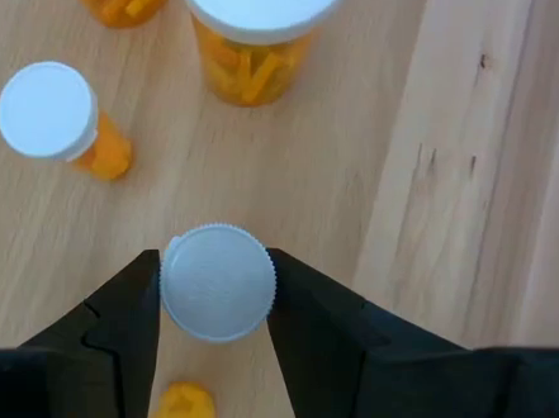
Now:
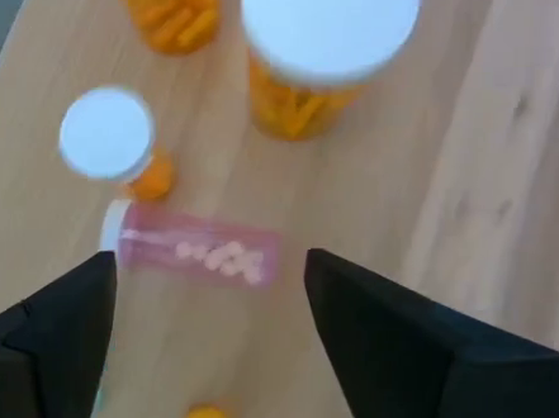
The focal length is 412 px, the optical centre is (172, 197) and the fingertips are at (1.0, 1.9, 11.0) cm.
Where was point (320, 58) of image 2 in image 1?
[261, 14]
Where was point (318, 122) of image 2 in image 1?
[276, 83]
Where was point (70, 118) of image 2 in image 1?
[5, 95]
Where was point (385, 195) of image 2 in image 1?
[348, 155]
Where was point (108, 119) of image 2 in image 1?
[47, 93]
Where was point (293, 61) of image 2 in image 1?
[234, 18]
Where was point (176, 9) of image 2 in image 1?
out of view
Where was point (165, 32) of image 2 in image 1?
[112, 3]
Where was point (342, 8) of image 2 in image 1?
out of view
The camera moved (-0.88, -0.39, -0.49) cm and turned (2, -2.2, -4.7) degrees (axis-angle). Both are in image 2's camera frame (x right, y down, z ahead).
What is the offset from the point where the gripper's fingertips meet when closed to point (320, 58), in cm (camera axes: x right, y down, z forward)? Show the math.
Same point in image 1: (261, 14)
Lens distortion: small
With the camera's turn undone = (261, 14) rotated by (-2, 2.2, 4.7) degrees = (290, 38)
Shift in x = 290 - 320 = -30 px
Pixels from centre = 290 - 172 = 118 px
Depth = (focal length · move right - pixels from centre · move ahead) / shift = (412 · (-0.88) - 118 · (-0.49)) / (-30) = (-362.56 - (-57.82)) / (-30) = -304.74 / (-30) = 10.2 cm
Right of the camera = (x - centre x) · depth / focal length = (320 - 172) · 10.2 / 412 = 3.7 cm
Down from the camera = (y - centre y) · depth / focal length = (58 - 197) · 10.2 / 412 = -3.4 cm
From the fingertips = (right, down, depth) - fingertips = (3.7, -3.4, 10.2) - (1.0, 1.9, 11.0) = (2.7, -5.3, -0.8) cm
Would closing now pinch that exact spot? no
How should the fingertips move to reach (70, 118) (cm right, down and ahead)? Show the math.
Same point in image 1: (5, 95)
Lens distortion: small
With the camera's turn undone = (5, 95) rotated by (-2, 2.2, 4.7) degrees = (33, 99)
Shift in x = 33 - 70 = -37 px
Pixels from centre = 33 - 172 = -139 px
Depth = (focal length · move right - pixels from centre · move ahead) / shift = (412 · (-0.88) - (-139) · (-0.49)) / (-37) = (-362.56 - 68.11) / (-37) = -430.67 / (-37) = 11.6 cm
Right of the camera = (x - centre x) · depth / focal length = (70 - 172) · 11.6 / 412 = -2.9 cm
Down from the camera = (y - centre y) · depth / focal length = (118 - 197) · 11.6 / 412 = -2.2 cm
From the fingertips = (right, down, depth) - fingertips = (-2.9, -2.2, 11.6) - (1.0, 1.9, 11.0) = (-3.9, -4.1, 0.6) cm
Would closing now pinch that exact spot? no
